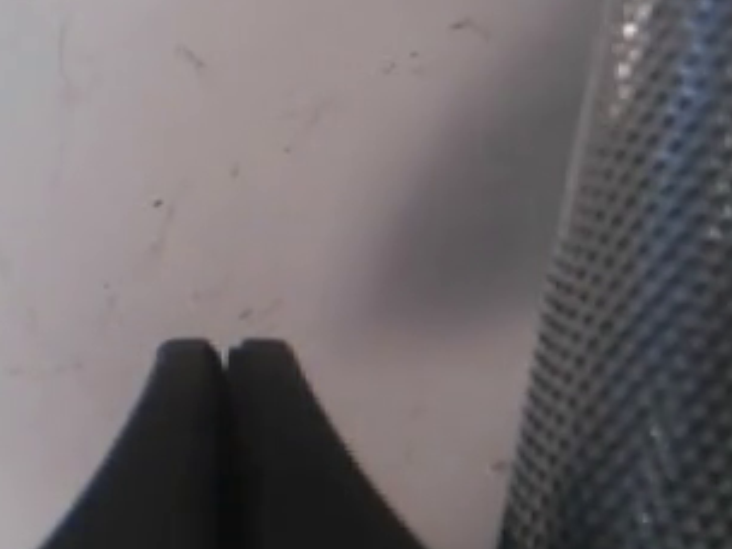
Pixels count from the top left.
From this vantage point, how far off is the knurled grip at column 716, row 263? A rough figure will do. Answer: The estimated depth of the knurled grip at column 716, row 263 from the camera is 91 mm.
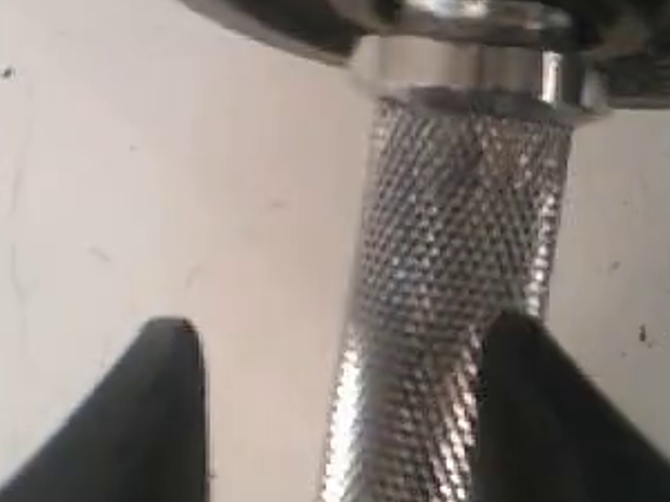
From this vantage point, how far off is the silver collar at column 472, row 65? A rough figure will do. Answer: The estimated depth of the silver collar at column 472, row 65 from the camera is 110 mm.
